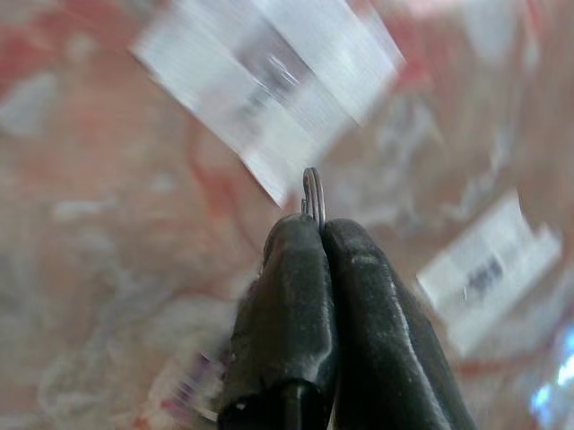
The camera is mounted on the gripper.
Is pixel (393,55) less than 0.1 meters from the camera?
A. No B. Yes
A. No
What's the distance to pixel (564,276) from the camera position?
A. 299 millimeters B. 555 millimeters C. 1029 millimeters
A. 299 millimeters
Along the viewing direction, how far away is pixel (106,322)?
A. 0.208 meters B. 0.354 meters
A. 0.208 meters
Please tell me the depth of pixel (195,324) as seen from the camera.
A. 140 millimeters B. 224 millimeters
B. 224 millimeters
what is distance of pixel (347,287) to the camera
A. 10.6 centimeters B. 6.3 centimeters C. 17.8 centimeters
B. 6.3 centimeters
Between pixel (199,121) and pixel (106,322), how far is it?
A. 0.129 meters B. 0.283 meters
A. 0.129 meters
